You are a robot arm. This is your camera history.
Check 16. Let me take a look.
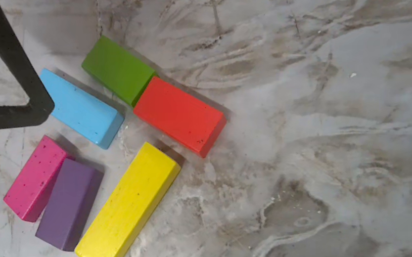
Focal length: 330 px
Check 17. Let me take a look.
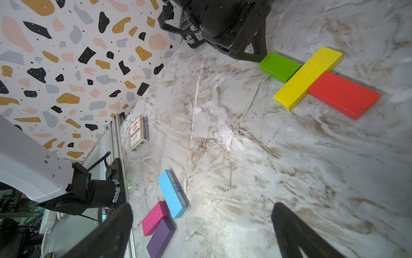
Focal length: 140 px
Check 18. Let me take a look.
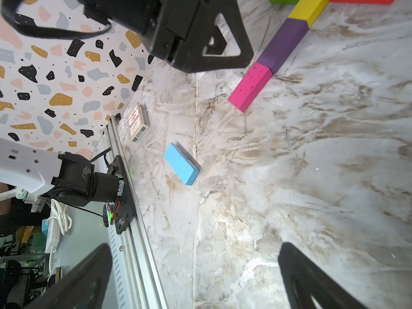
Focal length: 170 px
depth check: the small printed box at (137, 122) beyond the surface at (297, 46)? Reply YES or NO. YES
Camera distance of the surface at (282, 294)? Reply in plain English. I'd say 172 mm.
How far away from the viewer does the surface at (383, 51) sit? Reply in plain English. 172 mm or so.
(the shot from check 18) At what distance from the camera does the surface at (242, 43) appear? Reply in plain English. About 166 mm from the camera.
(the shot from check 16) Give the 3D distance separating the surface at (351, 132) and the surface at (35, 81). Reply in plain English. My estimate is 184 mm.
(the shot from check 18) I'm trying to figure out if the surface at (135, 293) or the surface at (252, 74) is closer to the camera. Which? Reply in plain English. Looks like the surface at (252, 74).
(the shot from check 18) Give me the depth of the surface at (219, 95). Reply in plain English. About 293 mm from the camera.
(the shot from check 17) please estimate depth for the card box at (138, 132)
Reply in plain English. It's 410 mm away.
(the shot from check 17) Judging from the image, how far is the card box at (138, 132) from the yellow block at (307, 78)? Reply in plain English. I get 397 mm.
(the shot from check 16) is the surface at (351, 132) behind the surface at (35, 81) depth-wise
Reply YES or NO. YES
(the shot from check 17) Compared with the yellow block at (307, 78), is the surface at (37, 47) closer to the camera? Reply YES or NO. NO
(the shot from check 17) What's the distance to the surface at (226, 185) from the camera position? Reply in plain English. 233 mm, roughly.
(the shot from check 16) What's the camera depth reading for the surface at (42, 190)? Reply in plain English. It's about 236 mm away.
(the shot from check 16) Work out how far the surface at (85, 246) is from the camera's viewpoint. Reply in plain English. Depth: 213 mm.
